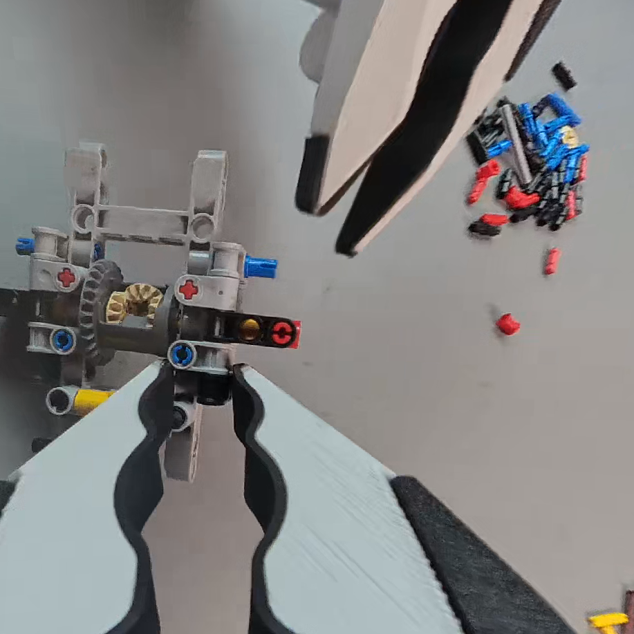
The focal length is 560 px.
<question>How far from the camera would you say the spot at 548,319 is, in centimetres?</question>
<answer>about 31.4 centimetres</answer>
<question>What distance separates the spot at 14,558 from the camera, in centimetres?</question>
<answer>about 6.8 centimetres</answer>
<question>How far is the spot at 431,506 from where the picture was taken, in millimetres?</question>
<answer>about 91 millimetres</answer>
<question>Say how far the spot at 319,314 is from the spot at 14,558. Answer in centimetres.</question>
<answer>about 17.0 centimetres</answer>
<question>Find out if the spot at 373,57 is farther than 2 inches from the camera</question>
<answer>yes</answer>
